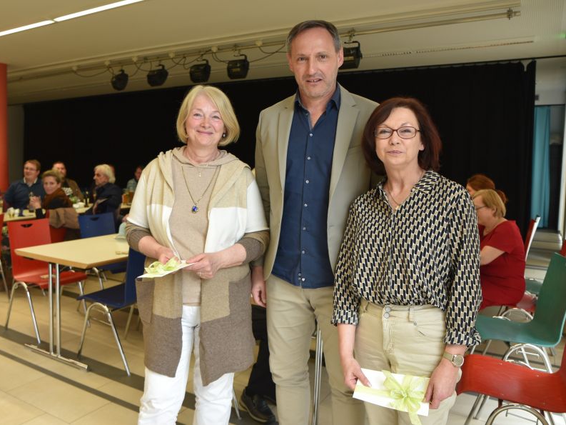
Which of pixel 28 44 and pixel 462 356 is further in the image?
pixel 28 44

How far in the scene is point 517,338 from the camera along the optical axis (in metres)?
2.64

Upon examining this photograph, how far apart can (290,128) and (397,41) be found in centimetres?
628

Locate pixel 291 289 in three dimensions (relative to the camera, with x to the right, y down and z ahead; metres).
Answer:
(0.04, 0.31, 2.01)

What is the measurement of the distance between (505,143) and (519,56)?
1.55 meters

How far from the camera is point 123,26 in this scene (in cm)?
688

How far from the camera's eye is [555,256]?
296 cm

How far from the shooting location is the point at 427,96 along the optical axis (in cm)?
974

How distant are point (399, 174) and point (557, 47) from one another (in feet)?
26.0

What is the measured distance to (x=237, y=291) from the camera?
2011 millimetres

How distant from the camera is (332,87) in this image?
1943mm

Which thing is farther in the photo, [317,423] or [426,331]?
[317,423]

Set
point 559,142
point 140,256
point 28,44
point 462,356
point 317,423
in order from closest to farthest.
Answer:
point 462,356 < point 317,423 < point 140,256 < point 28,44 < point 559,142

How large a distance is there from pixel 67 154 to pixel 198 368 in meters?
15.6

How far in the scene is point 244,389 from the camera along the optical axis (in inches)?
115

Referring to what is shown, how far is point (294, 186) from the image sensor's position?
6.49 feet

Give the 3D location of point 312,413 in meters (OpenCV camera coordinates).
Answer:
(0.15, 1.01, 2.46)

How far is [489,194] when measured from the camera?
356 cm

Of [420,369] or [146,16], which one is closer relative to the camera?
[420,369]

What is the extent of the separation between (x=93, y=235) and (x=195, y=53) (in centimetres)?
482

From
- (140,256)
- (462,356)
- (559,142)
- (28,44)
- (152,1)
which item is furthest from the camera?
(559,142)

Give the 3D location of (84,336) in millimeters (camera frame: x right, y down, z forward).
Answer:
(-1514, 948, 3783)

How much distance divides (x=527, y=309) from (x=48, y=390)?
10.8 feet
